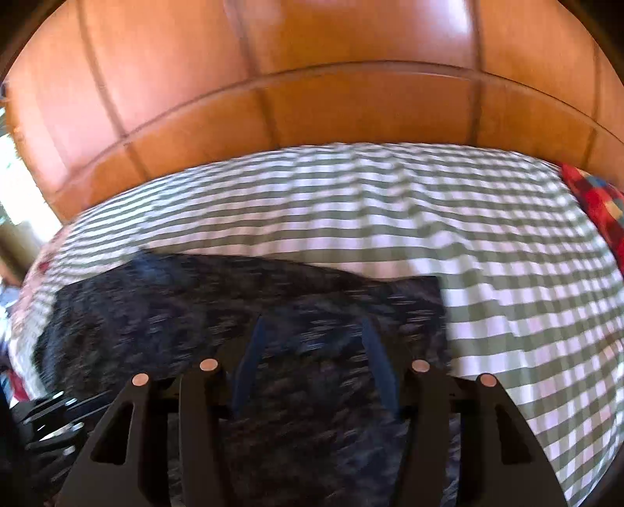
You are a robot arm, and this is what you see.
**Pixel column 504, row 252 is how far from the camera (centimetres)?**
18.7 cm

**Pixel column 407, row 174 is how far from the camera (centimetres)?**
28.6 cm

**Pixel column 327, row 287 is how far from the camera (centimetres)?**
18.7 cm

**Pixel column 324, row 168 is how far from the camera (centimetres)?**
32.2 cm

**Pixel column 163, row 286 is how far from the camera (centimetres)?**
22.5 cm

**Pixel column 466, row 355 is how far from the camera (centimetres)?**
13.4 cm

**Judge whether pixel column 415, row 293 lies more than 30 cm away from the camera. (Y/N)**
N

